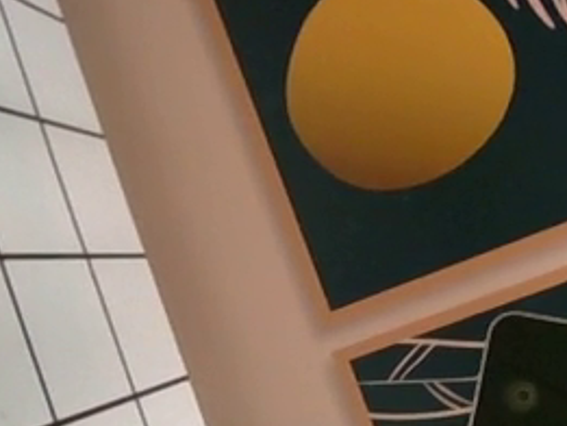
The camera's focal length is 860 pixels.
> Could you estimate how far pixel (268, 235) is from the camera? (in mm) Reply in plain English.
From the viewpoint of this photo, pixel (268, 235) is 708 mm away.
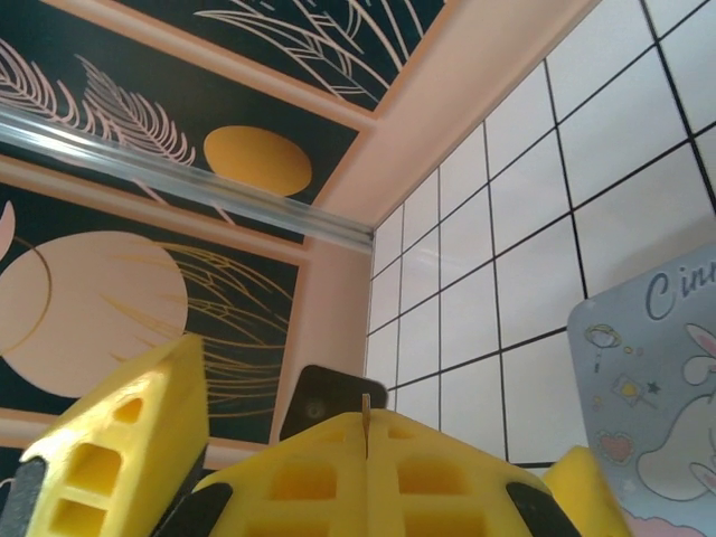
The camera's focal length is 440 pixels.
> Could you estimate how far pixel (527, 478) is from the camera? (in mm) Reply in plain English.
From the viewpoint of this photo, pixel (527, 478) is 64 mm away.
